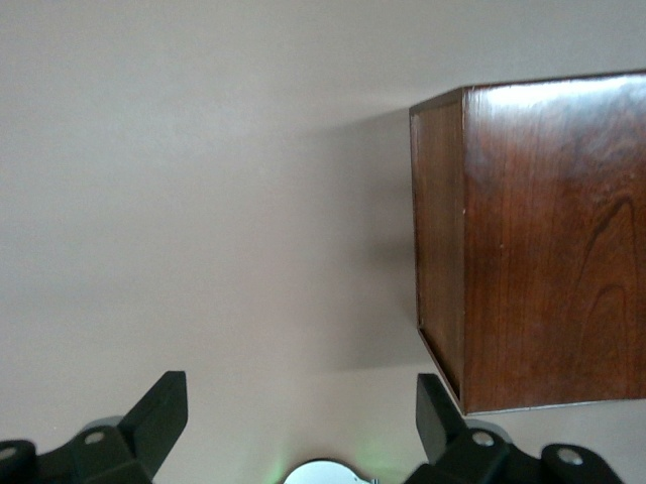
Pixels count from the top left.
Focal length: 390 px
(1) Give the 3D distance separating the point at (219,96) and the point at (70,273).
Solution: It comes to 0.360 metres.
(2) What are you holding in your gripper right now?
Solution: Nothing
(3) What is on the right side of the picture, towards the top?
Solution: A brown wooden box or cabinet
(4) What's the distance to the box seen at (545,242) from the camera position?
Solution: Maybe 0.383 metres.
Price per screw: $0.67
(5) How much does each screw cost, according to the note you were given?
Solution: Each screw costs $0.67.
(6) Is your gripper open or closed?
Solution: Your gripper is open.
(7) how far away is the point at (128,226) from the camera in this shot
Solution: The camera is 0.588 metres from the point at (128,226).
